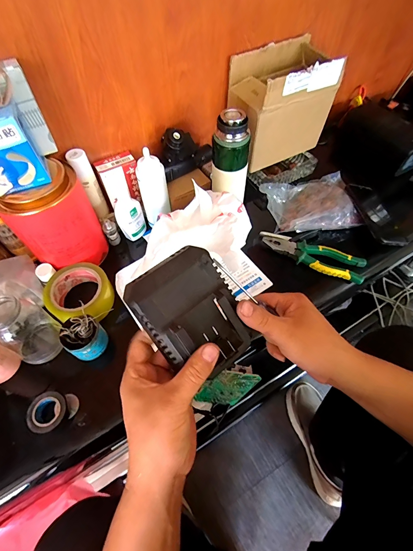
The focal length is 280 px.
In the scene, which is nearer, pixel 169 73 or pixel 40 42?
pixel 40 42

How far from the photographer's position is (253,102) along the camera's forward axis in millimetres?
525

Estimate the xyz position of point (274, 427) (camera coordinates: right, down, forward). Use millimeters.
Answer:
(182, 402, 752)

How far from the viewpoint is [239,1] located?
47.0 cm

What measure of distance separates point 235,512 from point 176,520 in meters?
0.547

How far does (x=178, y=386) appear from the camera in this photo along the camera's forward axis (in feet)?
0.792

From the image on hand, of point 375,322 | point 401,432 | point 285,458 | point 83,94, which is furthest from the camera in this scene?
point 375,322

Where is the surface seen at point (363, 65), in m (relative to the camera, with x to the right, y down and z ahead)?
(0.401, -0.536, 0.726)

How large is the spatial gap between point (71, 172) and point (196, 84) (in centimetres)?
28.1

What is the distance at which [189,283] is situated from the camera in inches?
10.81

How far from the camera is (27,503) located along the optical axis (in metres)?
0.453

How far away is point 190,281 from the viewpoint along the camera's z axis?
27.5 centimetres

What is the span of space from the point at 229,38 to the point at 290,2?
5.24 inches

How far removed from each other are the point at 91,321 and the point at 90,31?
1.359 feet

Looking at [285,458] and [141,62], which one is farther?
[285,458]

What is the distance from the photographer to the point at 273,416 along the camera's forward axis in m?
0.763

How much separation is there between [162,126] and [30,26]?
9.22 inches

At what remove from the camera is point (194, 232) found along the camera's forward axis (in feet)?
1.409

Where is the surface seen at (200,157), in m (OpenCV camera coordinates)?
(-0.012, -0.247, 0.591)

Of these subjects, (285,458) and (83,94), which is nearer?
(83,94)

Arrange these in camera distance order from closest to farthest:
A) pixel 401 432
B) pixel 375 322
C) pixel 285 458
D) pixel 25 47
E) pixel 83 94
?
pixel 401 432, pixel 25 47, pixel 83 94, pixel 285 458, pixel 375 322

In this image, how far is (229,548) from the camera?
625 millimetres

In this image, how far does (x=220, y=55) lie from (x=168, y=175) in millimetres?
228
